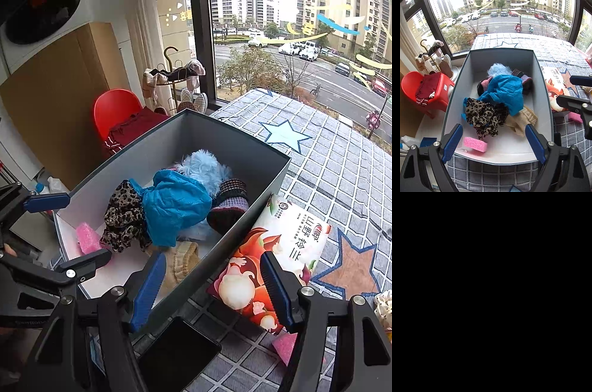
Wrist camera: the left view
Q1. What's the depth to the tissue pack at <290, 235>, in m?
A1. 0.192 m

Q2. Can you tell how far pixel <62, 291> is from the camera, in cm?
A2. 8.7 cm

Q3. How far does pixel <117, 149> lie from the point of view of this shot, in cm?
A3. 86.1 cm

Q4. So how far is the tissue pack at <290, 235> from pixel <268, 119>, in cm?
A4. 35.6 cm

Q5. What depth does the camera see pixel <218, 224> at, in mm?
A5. 248 mm

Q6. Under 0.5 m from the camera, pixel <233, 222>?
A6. yep

